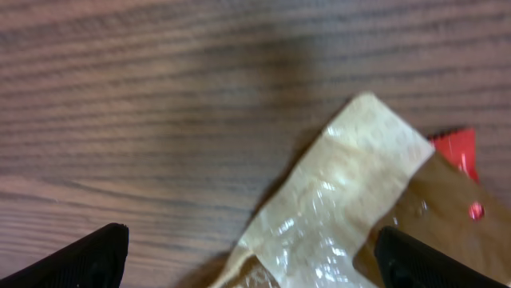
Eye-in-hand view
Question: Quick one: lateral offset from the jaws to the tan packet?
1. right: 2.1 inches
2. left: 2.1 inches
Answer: 1.

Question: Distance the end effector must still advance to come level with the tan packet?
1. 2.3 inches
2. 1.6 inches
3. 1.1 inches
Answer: 3.

